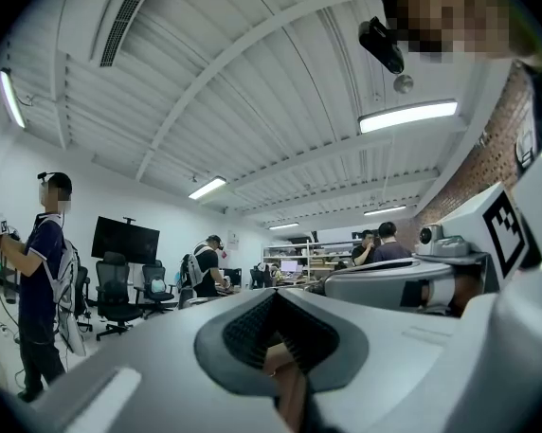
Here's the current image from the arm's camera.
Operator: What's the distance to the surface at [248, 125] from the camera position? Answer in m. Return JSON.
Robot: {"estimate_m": 1.868}
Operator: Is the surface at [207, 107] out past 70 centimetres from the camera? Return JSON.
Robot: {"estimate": true}
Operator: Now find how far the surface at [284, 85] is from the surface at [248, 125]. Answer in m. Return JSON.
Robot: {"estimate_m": 0.758}
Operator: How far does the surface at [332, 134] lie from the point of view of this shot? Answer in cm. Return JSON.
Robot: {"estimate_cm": 197.1}
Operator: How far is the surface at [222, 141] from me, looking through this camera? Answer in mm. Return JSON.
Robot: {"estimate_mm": 2108}
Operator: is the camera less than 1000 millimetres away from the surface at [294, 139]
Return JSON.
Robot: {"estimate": false}
